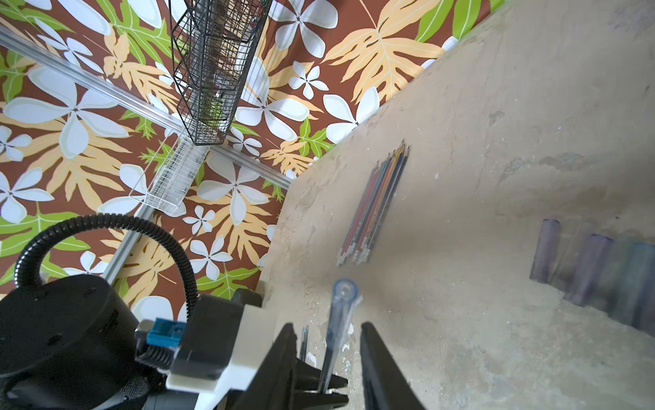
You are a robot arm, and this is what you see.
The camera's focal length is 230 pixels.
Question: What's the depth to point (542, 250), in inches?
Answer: about 7.2 inches

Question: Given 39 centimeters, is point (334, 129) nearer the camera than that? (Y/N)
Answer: N

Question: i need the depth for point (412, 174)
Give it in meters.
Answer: about 0.345 meters

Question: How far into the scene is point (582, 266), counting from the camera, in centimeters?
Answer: about 16.0 centimeters

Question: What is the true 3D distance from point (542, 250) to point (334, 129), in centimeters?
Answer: about 56.8 centimeters

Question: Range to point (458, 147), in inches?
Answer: about 11.5 inches

